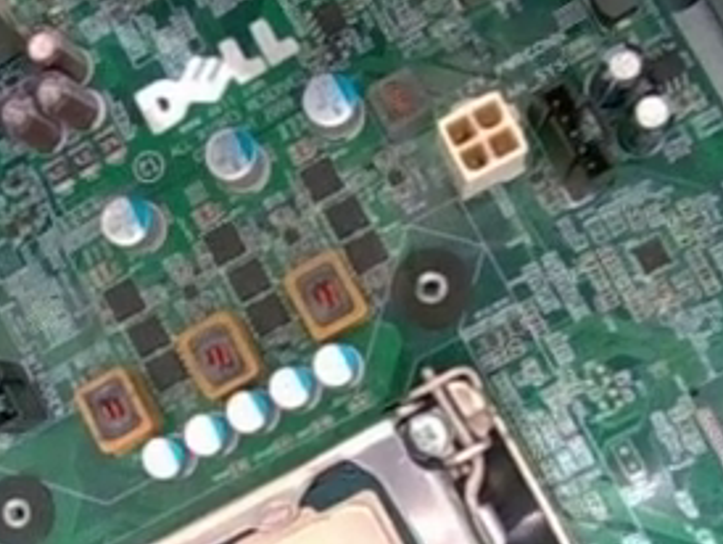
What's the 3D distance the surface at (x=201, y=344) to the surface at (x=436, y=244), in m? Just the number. 0.039
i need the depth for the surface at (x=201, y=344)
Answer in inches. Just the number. 6.2
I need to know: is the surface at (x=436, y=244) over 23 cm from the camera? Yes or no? No
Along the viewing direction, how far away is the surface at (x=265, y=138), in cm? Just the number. 17.0
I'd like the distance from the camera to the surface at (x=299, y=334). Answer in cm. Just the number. 16.4
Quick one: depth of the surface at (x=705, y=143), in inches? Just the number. 6.5
